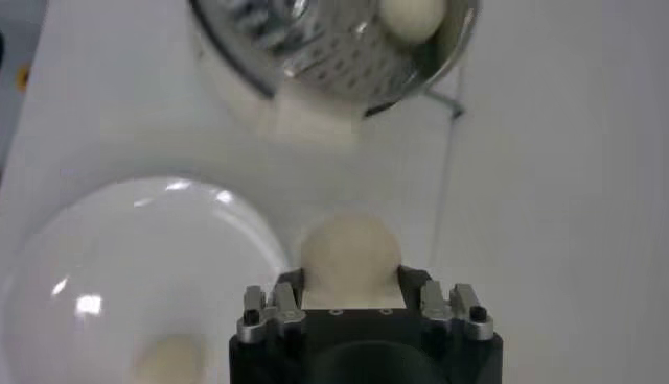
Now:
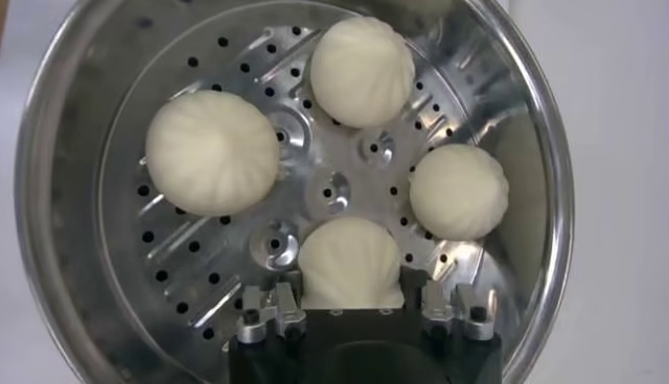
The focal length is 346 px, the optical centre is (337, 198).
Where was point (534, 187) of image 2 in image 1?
out of view
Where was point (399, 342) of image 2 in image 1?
on the gripper
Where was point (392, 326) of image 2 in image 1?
on the gripper
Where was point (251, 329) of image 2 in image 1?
on the gripper
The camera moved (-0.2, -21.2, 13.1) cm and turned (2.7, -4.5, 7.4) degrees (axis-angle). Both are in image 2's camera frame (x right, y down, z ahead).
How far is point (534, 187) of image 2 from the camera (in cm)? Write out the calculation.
In image 1: out of view, so can't triangulate
Estimated depth: about 23.4 cm
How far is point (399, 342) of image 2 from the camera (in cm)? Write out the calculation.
In image 1: it moves with the camera, so can't triangulate
Estimated depth: about 14.0 cm
